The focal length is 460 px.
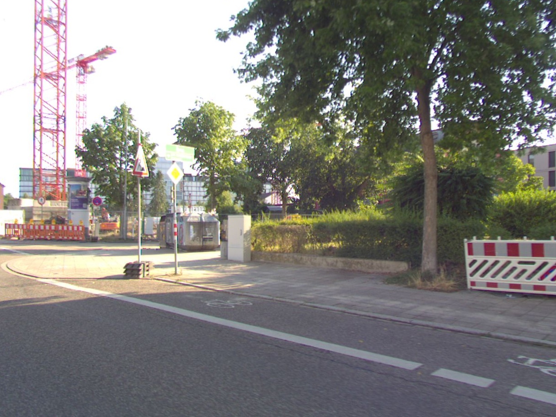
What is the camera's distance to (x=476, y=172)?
1439 centimetres

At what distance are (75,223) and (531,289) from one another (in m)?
29.7

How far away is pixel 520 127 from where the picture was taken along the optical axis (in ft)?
34.9

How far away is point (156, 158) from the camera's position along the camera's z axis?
33.6m

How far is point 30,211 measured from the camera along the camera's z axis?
3767cm

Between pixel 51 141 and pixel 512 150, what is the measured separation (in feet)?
125

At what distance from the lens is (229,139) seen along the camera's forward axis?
85.4ft

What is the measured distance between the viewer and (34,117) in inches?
1568

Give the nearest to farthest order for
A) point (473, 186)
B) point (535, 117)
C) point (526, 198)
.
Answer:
point (535, 117) < point (473, 186) < point (526, 198)

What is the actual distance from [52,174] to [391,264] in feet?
117

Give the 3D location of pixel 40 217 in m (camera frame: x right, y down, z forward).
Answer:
(-18.73, 0.74, 36.77)

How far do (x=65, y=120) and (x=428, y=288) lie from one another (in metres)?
38.1

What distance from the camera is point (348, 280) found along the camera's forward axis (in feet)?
34.7

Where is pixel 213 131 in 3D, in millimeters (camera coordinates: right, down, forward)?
(-3390, -3973, 24322)

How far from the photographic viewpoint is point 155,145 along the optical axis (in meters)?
33.9

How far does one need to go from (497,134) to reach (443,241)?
2578 mm

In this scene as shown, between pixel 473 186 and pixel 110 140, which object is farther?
pixel 110 140

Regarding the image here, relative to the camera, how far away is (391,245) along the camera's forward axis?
37.3 ft

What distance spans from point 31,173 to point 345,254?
117ft

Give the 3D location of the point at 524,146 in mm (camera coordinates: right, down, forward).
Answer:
(5601, -1359, 10210)

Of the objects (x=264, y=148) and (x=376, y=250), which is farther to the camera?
(x=264, y=148)

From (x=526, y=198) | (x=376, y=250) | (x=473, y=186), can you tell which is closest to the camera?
(x=376, y=250)

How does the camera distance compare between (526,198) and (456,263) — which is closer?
(456,263)
